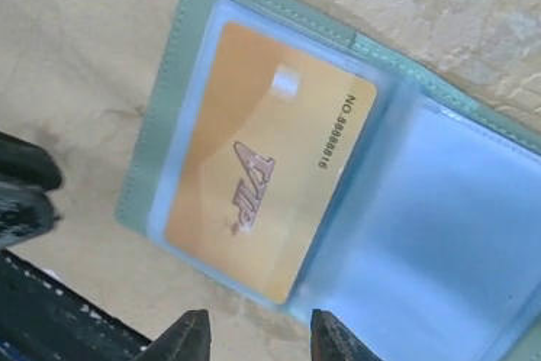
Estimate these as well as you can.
<question>Which half, top or bottom, does the card holder at pixel (x=461, y=239) occupy after the frame is given a three-quarter turn anticlockwise?
a. bottom
b. top</question>
<answer>a</answer>
<question>With col = 1 - int(2 * x / width), which index would the card holder at pixel (x=461, y=239) get, column 1 or column 0?
a. column 0
b. column 1</question>
<answer>a</answer>
